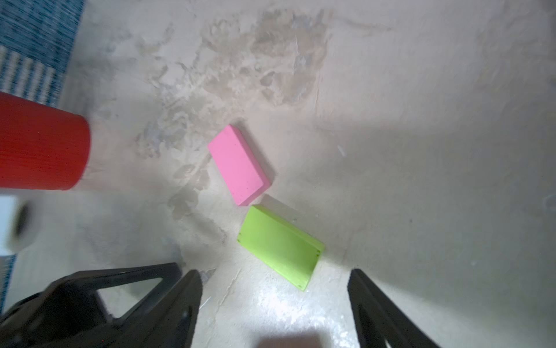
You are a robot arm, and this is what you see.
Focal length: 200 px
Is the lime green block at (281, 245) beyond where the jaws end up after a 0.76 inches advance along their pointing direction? Yes
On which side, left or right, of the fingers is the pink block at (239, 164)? left
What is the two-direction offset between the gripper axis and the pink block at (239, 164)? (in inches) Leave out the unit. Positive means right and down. -1.2, -0.9
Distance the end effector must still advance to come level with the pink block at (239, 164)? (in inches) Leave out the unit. 3.3
